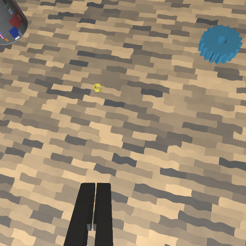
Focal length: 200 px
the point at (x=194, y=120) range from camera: 25 cm
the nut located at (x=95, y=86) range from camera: 28 cm
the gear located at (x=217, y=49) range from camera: 26 cm
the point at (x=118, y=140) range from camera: 25 cm
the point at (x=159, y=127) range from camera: 25 cm
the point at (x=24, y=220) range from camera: 23 cm
